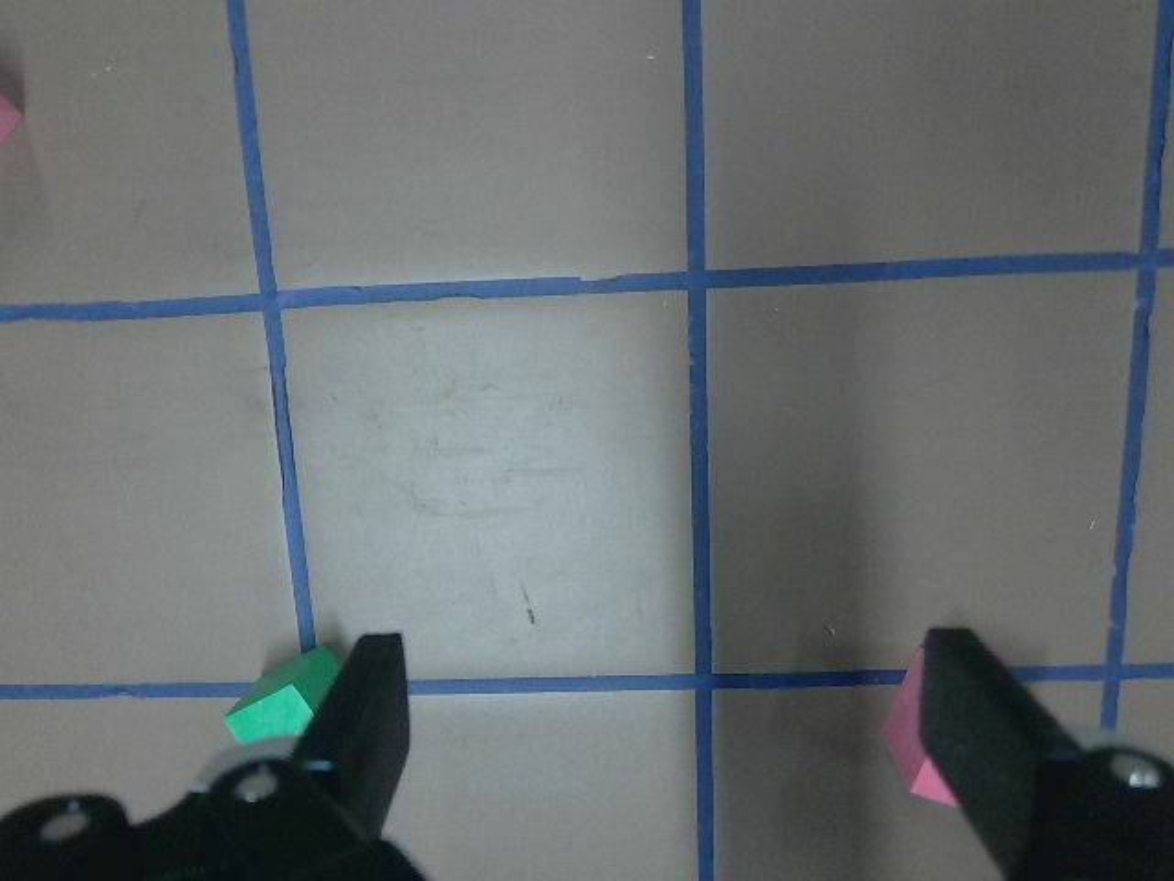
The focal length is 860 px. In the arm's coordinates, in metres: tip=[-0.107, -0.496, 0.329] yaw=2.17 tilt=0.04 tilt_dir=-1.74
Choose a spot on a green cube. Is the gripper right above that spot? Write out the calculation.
Green cube: at (283, 702)
Going straight down, the gripper lands at: (653, 401)
Error right in the picture ≈ -0.212 m
Error up in the picture ≈ -0.167 m
Picture right, in the arm's axes = (cos(yaw), sin(yaw)) = (cos(2.17), sin(2.17)) = (-0.564, 0.826)
Picture up, in the arm's axes = (-sin(yaw), cos(yaw)) = (-0.826, -0.564)
Move = error right × picture right + error up × picture up = -0.212 × (-0.564, 0.826) + (-0.167) × (-0.826, -0.564) = (0.258, -0.081) m
New position = tip + move = (-0.107, -0.496) + (0.258, -0.081) = (0.151, -0.577) m
Length of the move = √(0.258² + (-0.081)²) = 0.270 m
Lined up (within 0.02 m)? 0.270 ≥ 0.02, so no
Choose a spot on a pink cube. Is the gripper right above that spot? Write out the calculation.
Pink cube: at (903, 725)
Going straight down, the gripper lands at: (653, 401)
Error right in the picture ≈ 0.144 m
Error up in the picture ≈ -0.188 m
Picture right, in the arm's axes = (cos(yaw), sin(yaw)) = (cos(2.17), sin(2.17)) = (-0.564, 0.826)
Picture up, in the arm's axes = (-sin(yaw), cos(yaw)) = (-0.826, -0.564)
Move = error right × picture right + error up × picture up = 0.144 × (-0.564, 0.826) + (-0.188) × (-0.826, -0.564) = (0.074, 0.225) m
New position = tip + move = (-0.107, -0.496) + (0.074, 0.225) = (-0.033, -0.271) m
Length of the move = √(0.074² + 0.225²) = 0.237 m
Lined up (within 0.02 m)? 0.237 ≥ 0.02, so no
